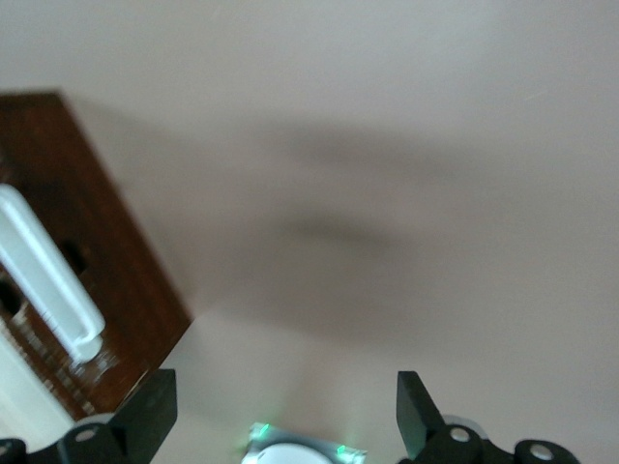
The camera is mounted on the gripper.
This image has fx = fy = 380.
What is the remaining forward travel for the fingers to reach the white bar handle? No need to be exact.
Approximately 23 cm

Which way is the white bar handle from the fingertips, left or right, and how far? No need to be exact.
26 cm to the left

